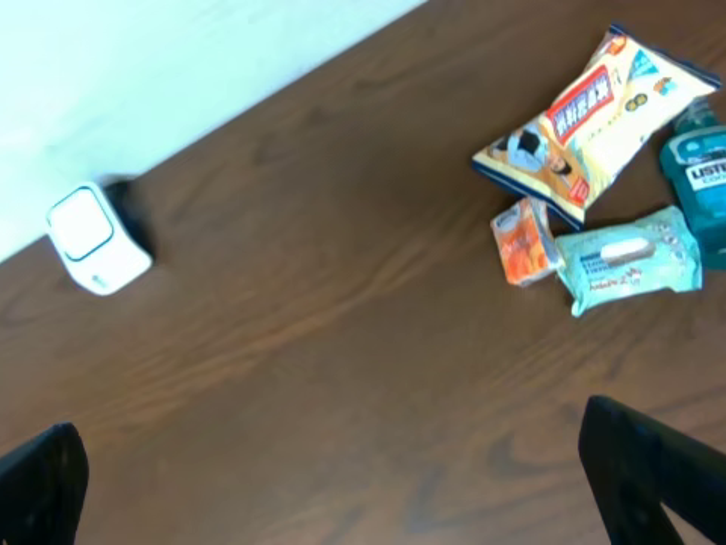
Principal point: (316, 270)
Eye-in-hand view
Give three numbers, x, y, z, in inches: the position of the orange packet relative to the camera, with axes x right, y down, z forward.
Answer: (8.0, -1.0, 19.1)
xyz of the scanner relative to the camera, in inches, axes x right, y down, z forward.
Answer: (-10.6, -1.5, 23.8)
